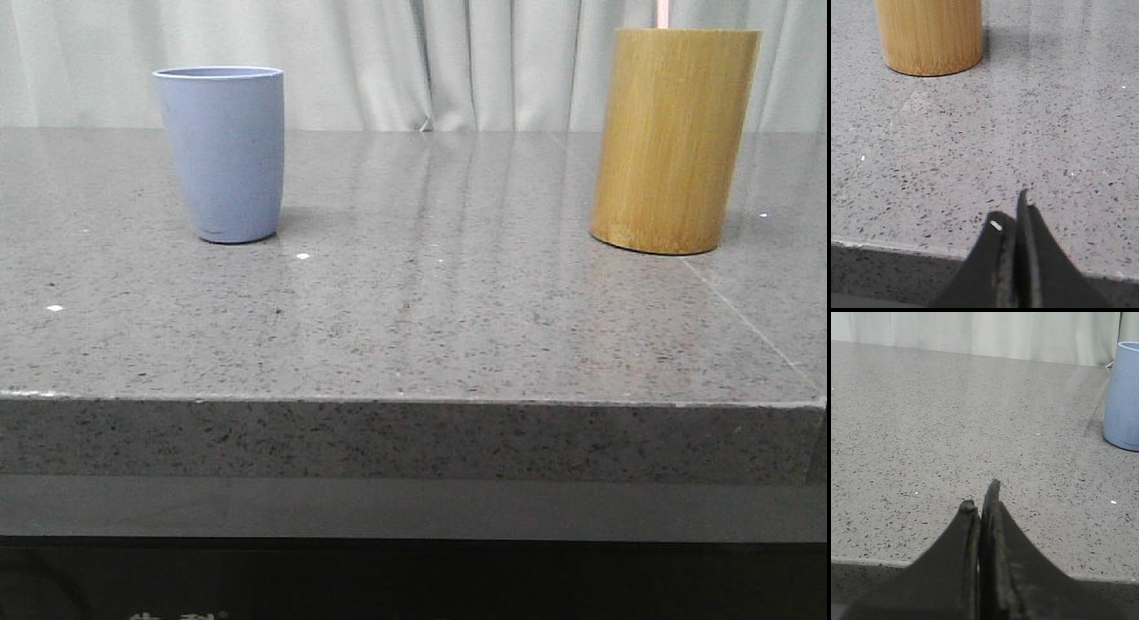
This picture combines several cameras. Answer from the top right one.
### How much do the fingers need to go left or right to get in line with the bamboo cylinder at (924, 0)? No need to be exact.
Approximately 6 cm to the left.

### Find the depth of the bamboo cylinder at (924, 0). No need to be exact.
Roughly 29 cm from the viewpoint.

